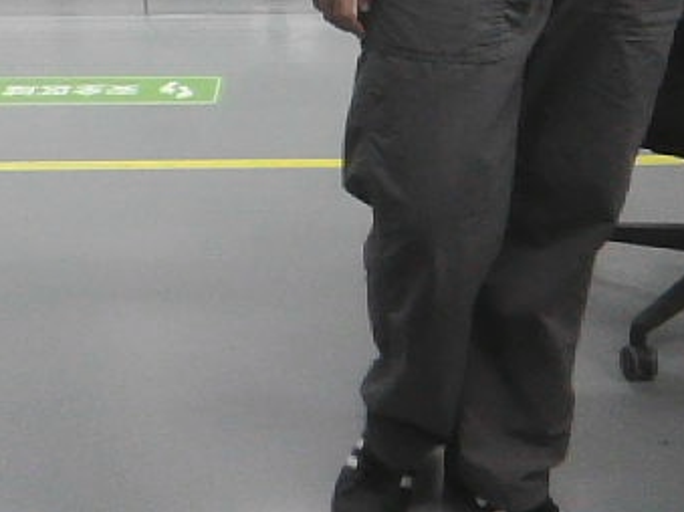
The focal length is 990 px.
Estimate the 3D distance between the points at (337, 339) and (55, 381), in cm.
49.8
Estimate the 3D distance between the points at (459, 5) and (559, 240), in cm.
33.9
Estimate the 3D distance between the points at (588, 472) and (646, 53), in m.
0.673
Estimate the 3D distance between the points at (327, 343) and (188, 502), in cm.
44.9
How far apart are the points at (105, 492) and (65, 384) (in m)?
0.283
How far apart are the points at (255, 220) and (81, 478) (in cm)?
87.3
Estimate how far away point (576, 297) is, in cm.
123.3
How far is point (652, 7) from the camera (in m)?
1.048
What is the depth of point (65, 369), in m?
1.679
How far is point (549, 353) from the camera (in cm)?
122.7
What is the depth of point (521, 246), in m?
1.218
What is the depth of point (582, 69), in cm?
107.9
